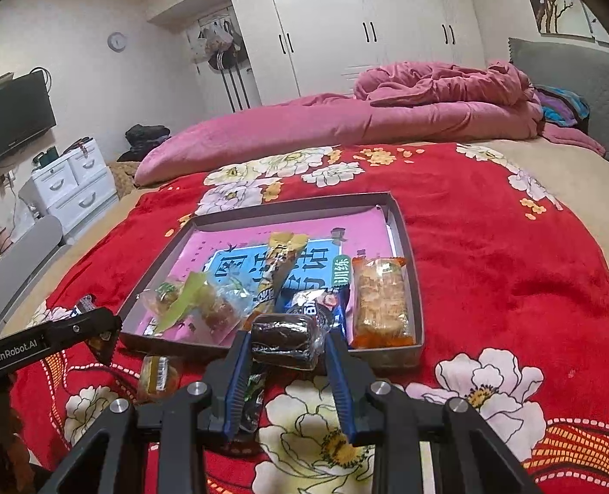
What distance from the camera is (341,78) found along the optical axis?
2186mm

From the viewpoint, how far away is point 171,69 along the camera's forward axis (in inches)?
92.24

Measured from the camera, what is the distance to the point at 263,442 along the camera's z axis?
144 millimetres

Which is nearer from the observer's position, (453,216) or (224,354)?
(224,354)

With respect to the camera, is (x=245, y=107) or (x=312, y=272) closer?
(x=312, y=272)

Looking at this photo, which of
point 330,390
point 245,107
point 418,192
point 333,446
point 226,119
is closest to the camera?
point 333,446

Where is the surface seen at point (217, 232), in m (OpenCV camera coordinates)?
(-0.132, -0.024, 0.390)

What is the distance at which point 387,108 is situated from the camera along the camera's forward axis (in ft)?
2.024

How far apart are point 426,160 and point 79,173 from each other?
5.678 feet

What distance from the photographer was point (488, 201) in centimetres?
30.2

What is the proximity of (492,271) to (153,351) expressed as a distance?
0.346 meters

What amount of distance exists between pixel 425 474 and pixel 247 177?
570mm

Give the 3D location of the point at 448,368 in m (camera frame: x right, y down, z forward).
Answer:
(0.105, 0.084, 0.156)

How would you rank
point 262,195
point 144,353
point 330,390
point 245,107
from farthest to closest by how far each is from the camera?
point 245,107 → point 262,195 → point 144,353 → point 330,390

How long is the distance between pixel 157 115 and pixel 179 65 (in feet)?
3.117

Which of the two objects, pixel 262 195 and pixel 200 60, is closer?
pixel 262 195

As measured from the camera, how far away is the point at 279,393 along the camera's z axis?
178 millimetres

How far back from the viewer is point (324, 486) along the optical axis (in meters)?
0.109

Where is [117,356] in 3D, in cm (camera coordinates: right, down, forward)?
(-20.6, 11.7, 21.9)

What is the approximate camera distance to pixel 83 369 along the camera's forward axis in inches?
7.85

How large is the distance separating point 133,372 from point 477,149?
2.236ft

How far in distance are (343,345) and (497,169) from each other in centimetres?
46.0

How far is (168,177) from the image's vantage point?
0.753 metres
